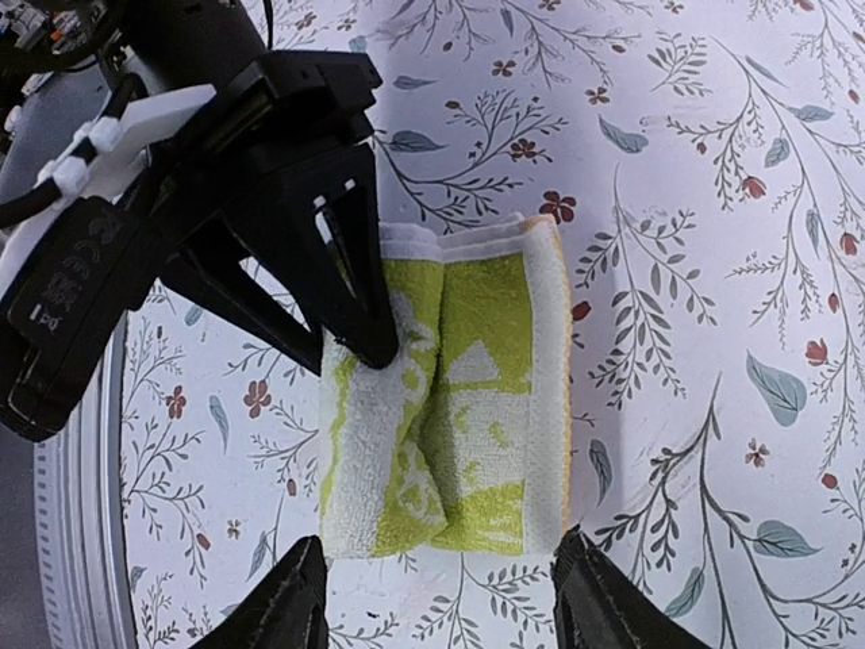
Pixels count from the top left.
the towel located at <446, 453> measured width = 85 mm
the towel located at <446, 453> long side = 122 mm
the towel located at <446, 453> distance from lens = 163 mm
